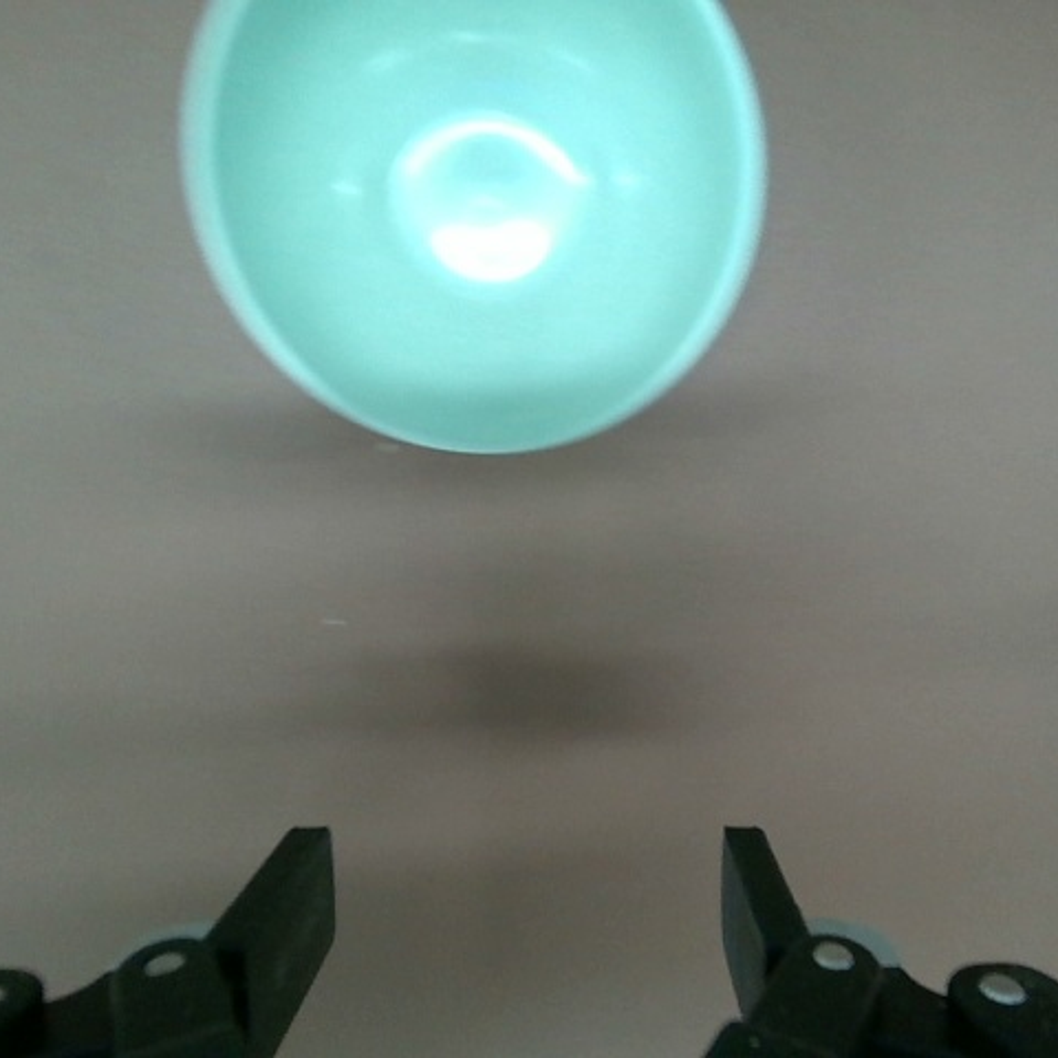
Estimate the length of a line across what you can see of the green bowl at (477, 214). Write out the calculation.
True size ≈ 13.6 cm
Edge pixels: (195, 225), (759, 225)
Size in pixels = 759 - 195 = 564 px
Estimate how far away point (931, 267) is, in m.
0.270
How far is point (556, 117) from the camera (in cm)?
23.5
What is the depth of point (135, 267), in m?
0.247
